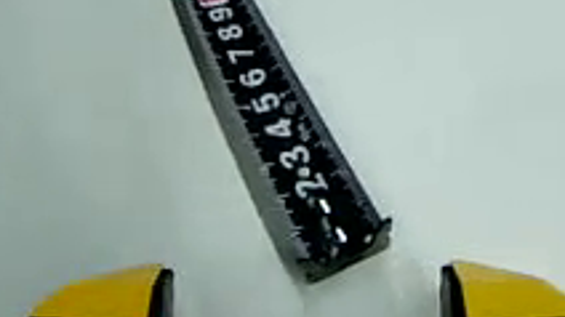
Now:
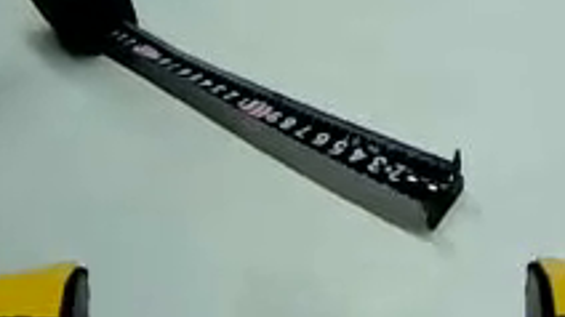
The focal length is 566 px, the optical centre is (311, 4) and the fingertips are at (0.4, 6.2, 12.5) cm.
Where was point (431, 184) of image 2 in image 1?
[338, 229]
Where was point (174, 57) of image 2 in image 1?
out of view
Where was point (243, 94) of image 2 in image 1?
out of view
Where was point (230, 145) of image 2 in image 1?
[166, 17]
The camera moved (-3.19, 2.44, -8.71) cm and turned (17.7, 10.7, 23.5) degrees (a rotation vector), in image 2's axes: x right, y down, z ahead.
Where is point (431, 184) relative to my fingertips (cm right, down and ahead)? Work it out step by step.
Same point in image 1: (338, 229)
Lens distortion: large, but it has little effect on this depth
Corrected for the turn = (338, 229) rotated by (-17.7, -10.7, -23.5) degrees = (374, 446)
Disparity in y = 446 - 184 = 262 px
Pixels from centre = 446 - 4 = 442 px
Depth = (focal length × move down - pixels from centre × move ahead) / disparity = (566 × 2.44 - 442 × (-8.71)) / 262 = (1381.04 - (-3849.82)) / 262 = 5230.86 / 262 = 20.0 cm
Right of the camera ≈ 4.5 cm
Down from the camera ≈ 6.7 cm
Offset = (right, down, depth) - fingertips = (4.5, 6.7, 20.0) - (0.4, 6.2, 12.5) = (4.1, 0.5, 7.5) cm
Between the fingers? no
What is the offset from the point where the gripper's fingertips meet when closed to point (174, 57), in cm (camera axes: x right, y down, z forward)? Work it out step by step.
Same point in image 1: out of view, so can't triangulate
Depth by eye ≈ 32.0 cm
Right of the camera ≈ -8.0 cm
Down from the camera ≈ 3.1 cm
Offset = (right, down, depth) - fingertips = (-8.0, 3.1, 32.0) - (0.4, 6.2, 12.5) = (-8.4, -3.1, 19.5) cm
Between the fingers? no
